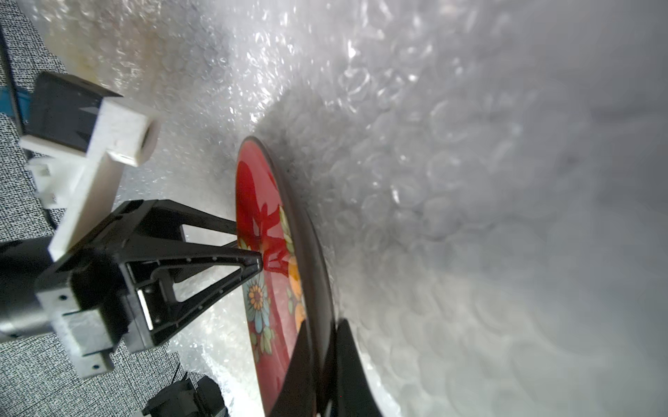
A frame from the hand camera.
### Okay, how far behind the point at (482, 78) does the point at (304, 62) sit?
1.8in

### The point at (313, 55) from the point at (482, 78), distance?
3.0in

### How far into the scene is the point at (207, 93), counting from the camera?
8.0in

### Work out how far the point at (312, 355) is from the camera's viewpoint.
2.8in

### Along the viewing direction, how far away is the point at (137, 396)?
23.6in

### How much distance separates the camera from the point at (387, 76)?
3.7in

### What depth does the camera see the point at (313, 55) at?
4.5in

